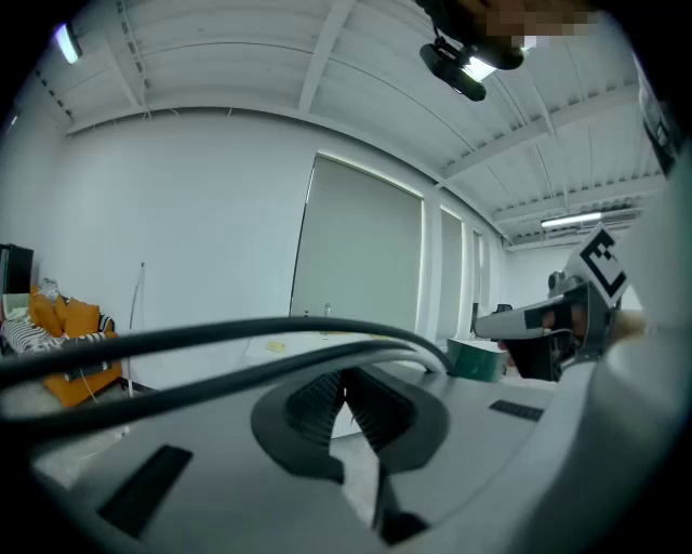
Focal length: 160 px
| closer: the surface at <343, 200> or the soap at pixel <276, 347> | The soap at pixel <276, 347>. |
| sensor-to-surface at <477, 250> distance | 2.47 metres. |
| nearer item, the surface at <391, 249> vs the surface at <235, 287> | The surface at <235, 287>. |
| proximity winner the surface at <364, 180> vs the surface at <238, 264> | The surface at <238, 264>. |
| the surface at <322, 246> camera depth | 1.51 metres. |
| 3D distance between the soap at pixel <276, 347> and the surface at <477, 250> | 3.32 metres. |
